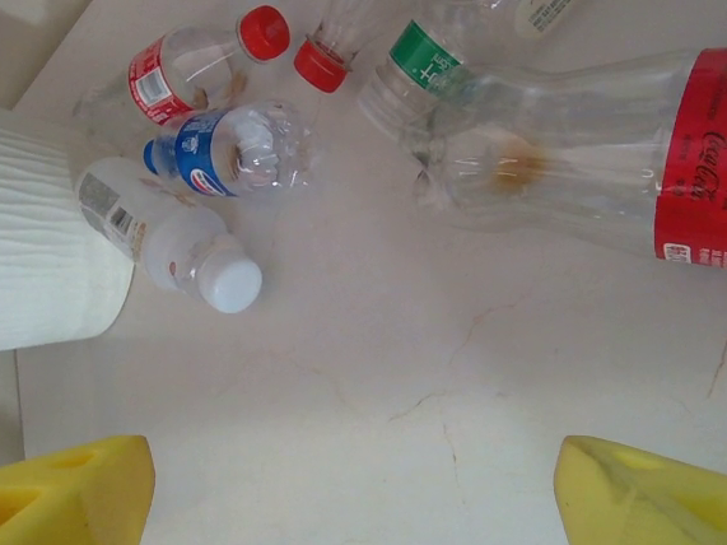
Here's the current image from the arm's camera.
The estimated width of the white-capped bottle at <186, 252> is 6 cm.
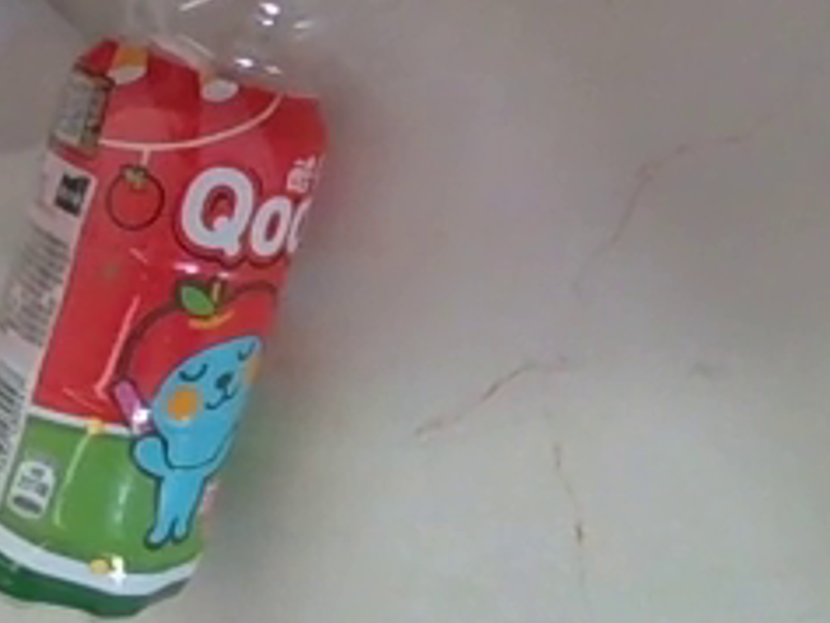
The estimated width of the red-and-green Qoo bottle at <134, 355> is 6 cm.
